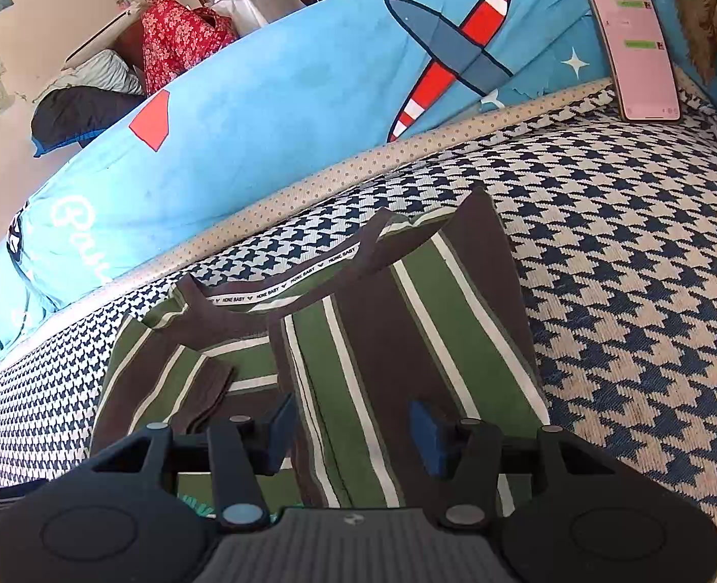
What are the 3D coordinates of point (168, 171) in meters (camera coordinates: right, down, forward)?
(-0.199, -0.130, 0.351)

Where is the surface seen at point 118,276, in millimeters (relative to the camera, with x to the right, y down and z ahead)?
(-301, -23, 409)

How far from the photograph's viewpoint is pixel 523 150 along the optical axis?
0.27 m

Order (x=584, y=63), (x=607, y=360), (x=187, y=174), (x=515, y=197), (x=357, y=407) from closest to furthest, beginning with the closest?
(x=607, y=360) → (x=357, y=407) → (x=515, y=197) → (x=584, y=63) → (x=187, y=174)

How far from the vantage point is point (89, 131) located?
1.11 m

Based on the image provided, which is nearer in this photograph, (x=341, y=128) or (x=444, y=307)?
(x=444, y=307)

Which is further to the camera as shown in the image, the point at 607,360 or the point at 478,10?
the point at 478,10

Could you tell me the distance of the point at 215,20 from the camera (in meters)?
0.99

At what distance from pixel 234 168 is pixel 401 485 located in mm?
321

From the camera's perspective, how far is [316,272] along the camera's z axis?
259 mm

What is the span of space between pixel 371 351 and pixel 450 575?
159mm

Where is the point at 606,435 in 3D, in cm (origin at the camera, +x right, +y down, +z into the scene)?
(10.5, 5.9, 12.6)

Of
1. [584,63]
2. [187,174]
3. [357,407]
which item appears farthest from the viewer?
[187,174]

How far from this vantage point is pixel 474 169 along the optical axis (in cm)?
27.7

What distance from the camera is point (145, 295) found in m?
0.37

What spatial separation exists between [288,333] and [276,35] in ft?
0.90

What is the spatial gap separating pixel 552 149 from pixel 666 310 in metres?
0.17

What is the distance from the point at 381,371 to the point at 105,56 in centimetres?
150.9

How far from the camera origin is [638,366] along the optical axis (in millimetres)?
136

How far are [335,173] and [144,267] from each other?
24.6cm

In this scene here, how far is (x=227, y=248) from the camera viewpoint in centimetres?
36.5

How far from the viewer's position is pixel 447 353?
7.01 inches

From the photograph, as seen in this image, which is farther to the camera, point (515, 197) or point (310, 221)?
point (310, 221)
